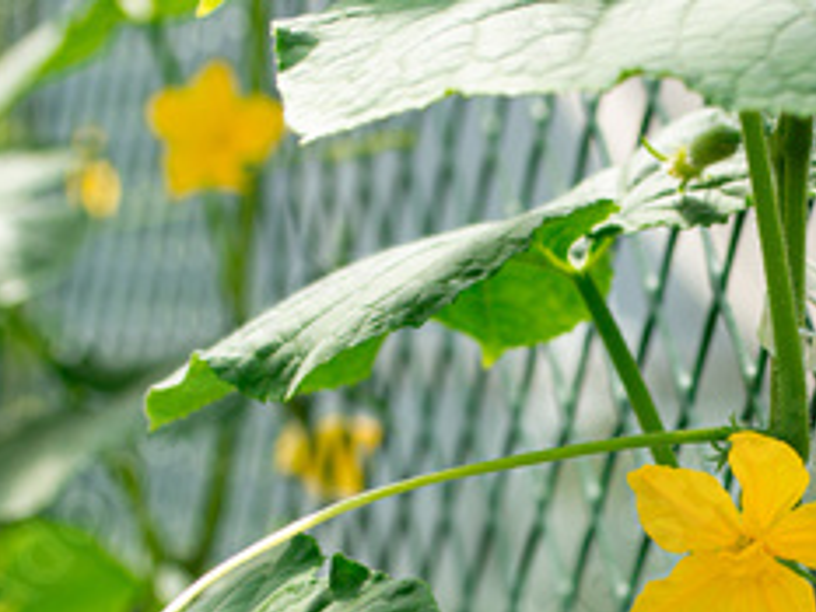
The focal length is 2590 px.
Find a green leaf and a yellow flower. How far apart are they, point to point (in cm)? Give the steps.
Green leaf: at (358, 309), depth ≈ 46.7 cm
Yellow flower: at (744, 554), depth ≈ 43.7 cm
Difference across the image ≈ 8.1 cm
Depth difference = 46.7 − 43.7 = 3.0 cm
Straight-line distance = √(difference across the image² + depth difference²) = √(8.1² + 3.0²) = 8.6 cm
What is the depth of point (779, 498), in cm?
43.2
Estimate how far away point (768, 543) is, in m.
0.436
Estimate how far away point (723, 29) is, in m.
0.379
